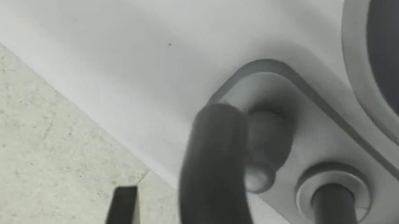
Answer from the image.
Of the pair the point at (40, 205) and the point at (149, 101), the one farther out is the point at (40, 205).
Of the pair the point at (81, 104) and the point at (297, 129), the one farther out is the point at (81, 104).
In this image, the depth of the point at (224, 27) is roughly 279 mm.
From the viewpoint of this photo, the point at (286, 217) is 290 mm away.
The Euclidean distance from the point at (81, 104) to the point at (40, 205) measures 927 mm.
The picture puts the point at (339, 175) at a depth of 267 mm.
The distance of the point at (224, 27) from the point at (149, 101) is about 64 mm.
